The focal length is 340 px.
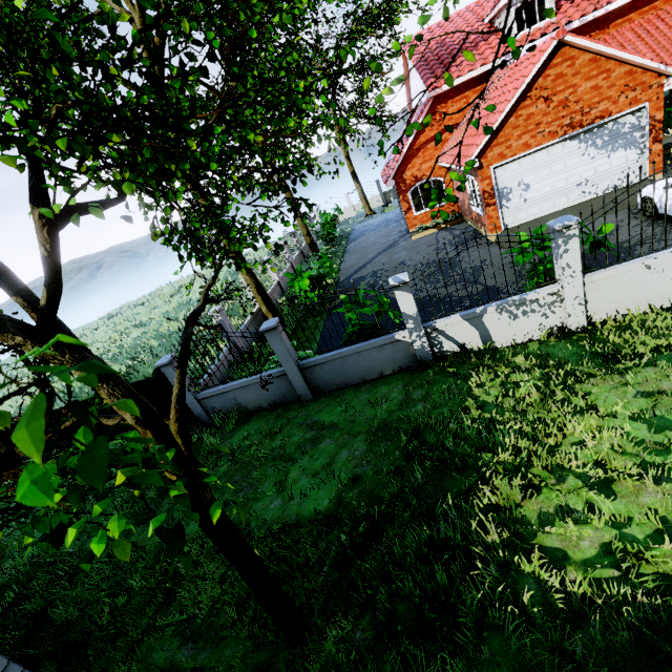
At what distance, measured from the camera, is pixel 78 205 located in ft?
8.16

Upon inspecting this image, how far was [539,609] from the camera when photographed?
12.0 feet

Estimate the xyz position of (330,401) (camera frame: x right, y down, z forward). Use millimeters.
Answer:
(-147, 1669, 8547)

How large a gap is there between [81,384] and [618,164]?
25874mm

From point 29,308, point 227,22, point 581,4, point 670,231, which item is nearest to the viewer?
point 227,22

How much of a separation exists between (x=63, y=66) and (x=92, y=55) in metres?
0.44

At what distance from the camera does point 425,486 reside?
535 cm

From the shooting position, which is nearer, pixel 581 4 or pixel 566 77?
pixel 566 77

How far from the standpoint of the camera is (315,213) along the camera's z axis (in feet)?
106

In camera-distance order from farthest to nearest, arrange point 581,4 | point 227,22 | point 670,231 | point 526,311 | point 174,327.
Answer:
point 174,327
point 581,4
point 670,231
point 526,311
point 227,22

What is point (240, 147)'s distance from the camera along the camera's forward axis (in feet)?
33.0

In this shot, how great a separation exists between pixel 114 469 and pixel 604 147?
63.7ft

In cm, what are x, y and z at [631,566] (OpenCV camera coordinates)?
(308, 240, 351)

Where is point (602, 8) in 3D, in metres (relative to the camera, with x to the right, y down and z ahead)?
(11.25, -13.83, 14.20)

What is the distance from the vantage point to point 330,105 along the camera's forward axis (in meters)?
2.78

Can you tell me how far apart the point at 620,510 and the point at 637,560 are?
566 millimetres

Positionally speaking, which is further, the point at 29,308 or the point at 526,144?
the point at 526,144

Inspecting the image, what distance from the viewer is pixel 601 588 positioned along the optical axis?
3600 mm

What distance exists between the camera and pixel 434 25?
743 inches

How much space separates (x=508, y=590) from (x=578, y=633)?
0.62m

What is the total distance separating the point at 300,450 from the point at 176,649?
353 cm

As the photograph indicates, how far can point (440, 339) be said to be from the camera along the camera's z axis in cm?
799
